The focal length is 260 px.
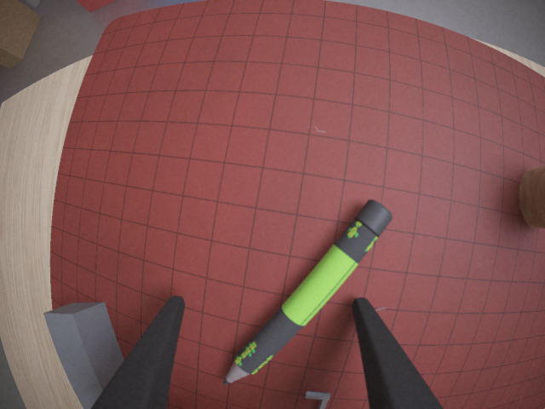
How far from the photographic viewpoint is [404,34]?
113 mm

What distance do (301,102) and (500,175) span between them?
119 millimetres

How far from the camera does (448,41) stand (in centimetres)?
10.9

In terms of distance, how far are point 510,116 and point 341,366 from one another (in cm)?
17.6

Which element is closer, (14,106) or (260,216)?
(260,216)

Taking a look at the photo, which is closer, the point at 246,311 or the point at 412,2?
the point at 246,311

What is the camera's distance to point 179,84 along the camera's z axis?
0.421ft

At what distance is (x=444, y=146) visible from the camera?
0.356 feet

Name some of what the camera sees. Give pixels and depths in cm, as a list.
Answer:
- block [85, 347]: 10.1 cm
- marker [312, 290]: 10.1 cm

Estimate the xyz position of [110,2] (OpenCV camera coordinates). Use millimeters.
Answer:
(-968, -1202, 980)

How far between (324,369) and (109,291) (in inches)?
5.15

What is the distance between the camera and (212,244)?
0.398ft

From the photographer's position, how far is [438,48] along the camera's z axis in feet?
0.36

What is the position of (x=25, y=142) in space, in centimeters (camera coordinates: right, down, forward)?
(-22.5, -5.6, 15.3)

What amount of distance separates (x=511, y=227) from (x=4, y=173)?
413 mm

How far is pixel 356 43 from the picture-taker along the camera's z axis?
117mm

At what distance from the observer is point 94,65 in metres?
0.14

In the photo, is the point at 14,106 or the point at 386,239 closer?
the point at 386,239
